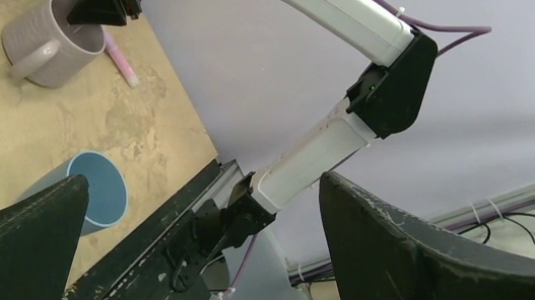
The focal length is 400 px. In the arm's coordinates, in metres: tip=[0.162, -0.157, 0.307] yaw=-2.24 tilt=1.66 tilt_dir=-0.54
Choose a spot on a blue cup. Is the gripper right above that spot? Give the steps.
Blue cup: at (108, 185)
Going straight down, the gripper lands: below the picture
Offset right in the picture ≈ 0.110 m
Offset up in the picture ≈ 0.180 m
Picture right, in the arm's axes = (cos(yaw), sin(yaw)) = (cos(-2.24), sin(-2.24)) = (-0.620, -0.784)
Picture up, in the arm's axes = (-sin(yaw), cos(yaw)) = (0.784, -0.620)
Move = offset right × picture right + offset up × picture up = 0.110 × (-0.620, -0.784) + 0.180 × (0.784, -0.620) = (0.073, -0.198) m
Goal = tip + move = (0.162, -0.157) + (0.073, -0.198) = (0.235, -0.355) m
Length of the move = √(0.073² + (-0.198)²) = 0.211 m
Lined up (within 0.02 m)? 0.211 ≥ 0.02, so no
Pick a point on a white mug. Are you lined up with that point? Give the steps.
White mug: at (47, 49)
Going straight down, the gripper lands: below the picture
Offset right in the picture ≈ -0.013 m
Offset up in the picture ≈ 0.313 m
Picture right, in the arm's axes = (cos(yaw), sin(yaw)) = (cos(-2.24), sin(-2.24)) = (-0.620, -0.784)
Picture up, in the arm's axes = (-sin(yaw), cos(yaw)) = (0.784, -0.620)
Move = offset right × picture right + offset up × picture up = -0.013 × (-0.620, -0.784) + 0.313 × (0.784, -0.620) = (0.253, -0.184) m
Goal = tip + move = (0.162, -0.157) + (0.253, -0.184) = (0.415, -0.341) m
Length of the move = √(0.253² + (-0.184)²) = 0.313 m
Lined up (within 0.02 m)? 0.313 ≥ 0.02, so no
